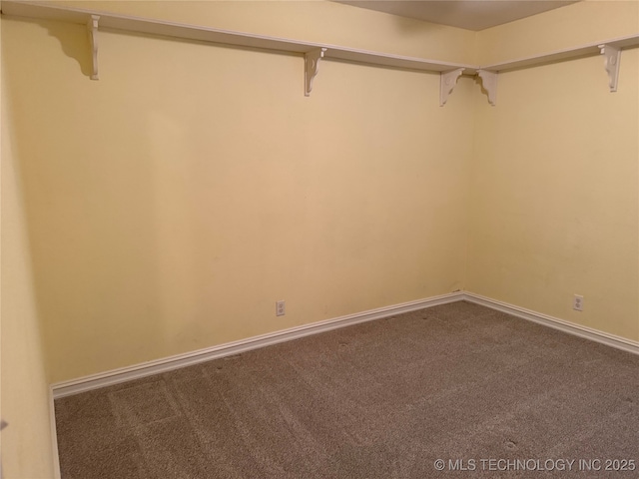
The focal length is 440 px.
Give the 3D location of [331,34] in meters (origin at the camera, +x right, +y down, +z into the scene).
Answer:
(0.09, -1.44, 3.06)

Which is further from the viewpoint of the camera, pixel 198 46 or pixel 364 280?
pixel 364 280

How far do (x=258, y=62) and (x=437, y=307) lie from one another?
8.44 feet

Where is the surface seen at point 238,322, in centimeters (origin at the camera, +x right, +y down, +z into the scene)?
(-57, 58, 305)

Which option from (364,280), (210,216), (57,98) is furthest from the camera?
(364,280)

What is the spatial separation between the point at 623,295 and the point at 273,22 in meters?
3.06

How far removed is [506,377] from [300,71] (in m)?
2.41

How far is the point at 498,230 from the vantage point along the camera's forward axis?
12.8 feet

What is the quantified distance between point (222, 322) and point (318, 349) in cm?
70

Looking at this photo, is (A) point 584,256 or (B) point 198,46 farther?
(A) point 584,256

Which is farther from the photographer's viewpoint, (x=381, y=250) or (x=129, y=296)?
(x=381, y=250)

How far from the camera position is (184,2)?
2525 mm

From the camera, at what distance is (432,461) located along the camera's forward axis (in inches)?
77.7

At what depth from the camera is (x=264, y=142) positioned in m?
2.95

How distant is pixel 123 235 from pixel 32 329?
3.35ft

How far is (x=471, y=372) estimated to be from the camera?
2768 millimetres

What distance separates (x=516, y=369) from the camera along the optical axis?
2.81 meters

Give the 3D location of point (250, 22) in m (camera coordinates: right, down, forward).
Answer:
(-0.44, -1.36, 2.74)

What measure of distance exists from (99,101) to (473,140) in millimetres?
3080

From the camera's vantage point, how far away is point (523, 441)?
2.11 meters

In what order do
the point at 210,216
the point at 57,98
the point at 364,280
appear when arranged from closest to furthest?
the point at 57,98 < the point at 210,216 < the point at 364,280

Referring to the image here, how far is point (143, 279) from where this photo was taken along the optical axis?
2678 millimetres

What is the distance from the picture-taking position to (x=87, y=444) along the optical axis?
2.09 m
